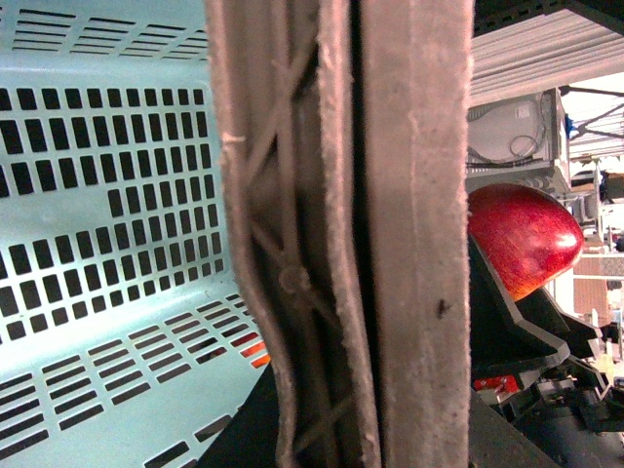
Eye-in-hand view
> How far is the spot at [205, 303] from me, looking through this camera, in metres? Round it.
0.16 m.
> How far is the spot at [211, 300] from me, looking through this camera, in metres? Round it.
0.16 m.
